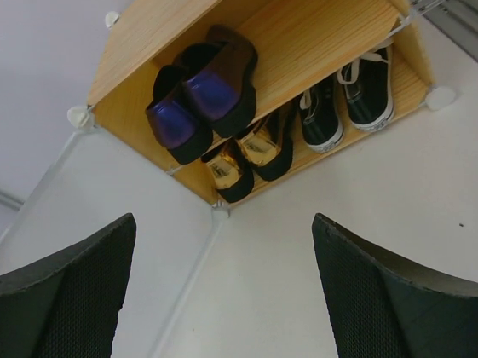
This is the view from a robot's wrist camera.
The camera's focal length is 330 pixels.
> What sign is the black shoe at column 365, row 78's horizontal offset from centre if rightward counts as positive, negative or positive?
Positive
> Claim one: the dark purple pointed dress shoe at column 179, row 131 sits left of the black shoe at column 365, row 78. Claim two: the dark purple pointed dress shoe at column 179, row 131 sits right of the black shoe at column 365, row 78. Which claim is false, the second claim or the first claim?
The second claim
